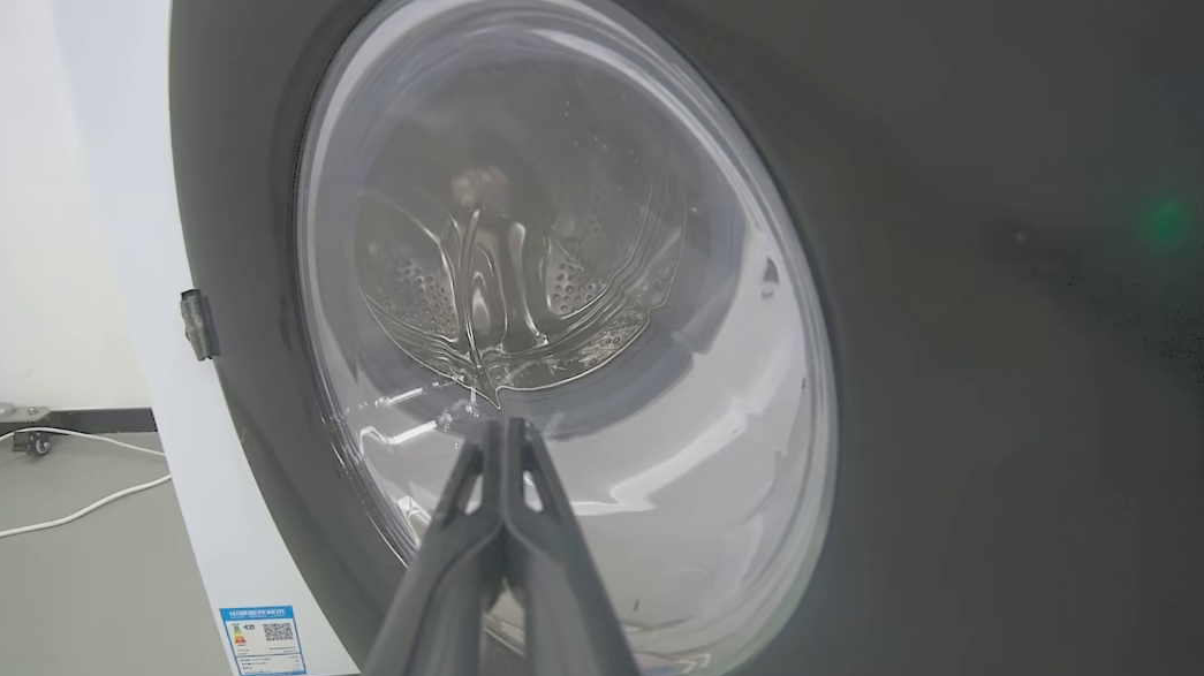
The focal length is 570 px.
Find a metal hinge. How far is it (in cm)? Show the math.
Position in the image: (191, 301)
Opposite edges: (190, 289), (206, 358)
Size in pixels = sqrt((206 - 190)^2 + (358 - 289)^2) = 71 px
Actual size: about 4.6 cm
Depth = focal length * actual size / size in pixels = 570 * 4.6 / 71 = 36.9 cm
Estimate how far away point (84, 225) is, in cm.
86.4
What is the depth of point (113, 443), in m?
1.02
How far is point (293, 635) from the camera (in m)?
0.57
